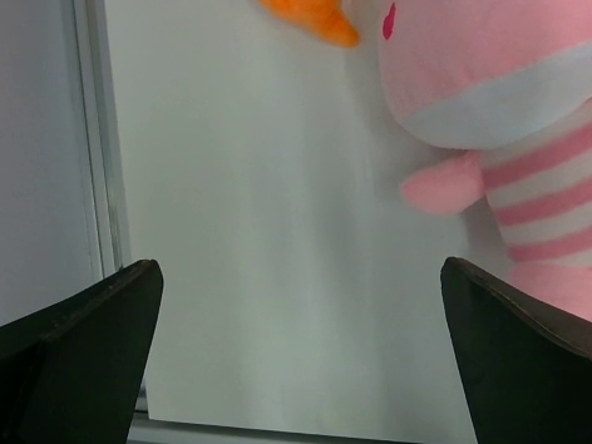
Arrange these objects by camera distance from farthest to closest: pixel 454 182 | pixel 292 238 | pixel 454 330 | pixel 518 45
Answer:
pixel 292 238 > pixel 454 182 > pixel 518 45 > pixel 454 330

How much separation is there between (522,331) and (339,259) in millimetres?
198

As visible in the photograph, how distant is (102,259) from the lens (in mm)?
380

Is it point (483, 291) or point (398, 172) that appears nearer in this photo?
point (483, 291)

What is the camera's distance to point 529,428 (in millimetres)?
92

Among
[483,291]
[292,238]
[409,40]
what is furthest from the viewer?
[292,238]

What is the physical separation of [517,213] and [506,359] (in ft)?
0.415

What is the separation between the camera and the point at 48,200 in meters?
0.377

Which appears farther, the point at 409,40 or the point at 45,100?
the point at 45,100

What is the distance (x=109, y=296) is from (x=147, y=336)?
0.100ft

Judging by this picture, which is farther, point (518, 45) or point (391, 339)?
point (391, 339)

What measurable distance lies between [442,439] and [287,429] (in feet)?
0.312

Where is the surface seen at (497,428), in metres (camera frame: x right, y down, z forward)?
(0.044, 0.045, 0.108)

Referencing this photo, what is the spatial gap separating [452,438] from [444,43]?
217mm

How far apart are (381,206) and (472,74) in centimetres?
11.0

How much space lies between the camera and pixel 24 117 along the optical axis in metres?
0.359

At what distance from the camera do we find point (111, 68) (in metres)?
0.341

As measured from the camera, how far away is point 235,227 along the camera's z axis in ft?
1.029

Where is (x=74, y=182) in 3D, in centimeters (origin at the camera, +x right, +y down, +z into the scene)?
(-17.6, -3.1, 38.7)

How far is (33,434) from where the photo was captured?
3.23 inches

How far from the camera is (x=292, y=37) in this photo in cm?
28.7

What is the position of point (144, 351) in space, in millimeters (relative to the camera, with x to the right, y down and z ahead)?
(-42, 36, 136)

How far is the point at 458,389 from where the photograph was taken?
0.905 ft
